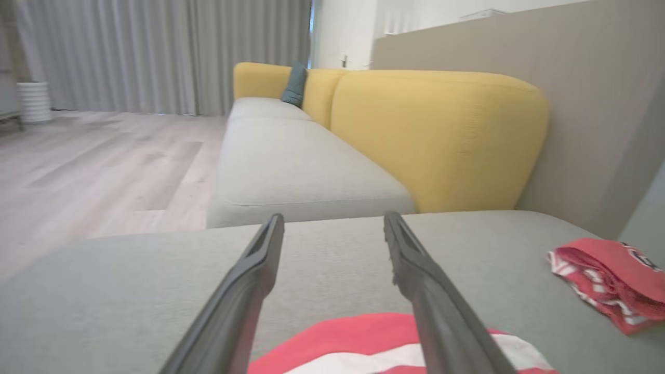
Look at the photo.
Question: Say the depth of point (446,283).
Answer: 7.2 cm

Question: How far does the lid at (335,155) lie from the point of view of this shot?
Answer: I can't find the lid in this picture.

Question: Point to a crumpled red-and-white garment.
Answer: (608,275)

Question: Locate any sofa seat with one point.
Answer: (321,260)

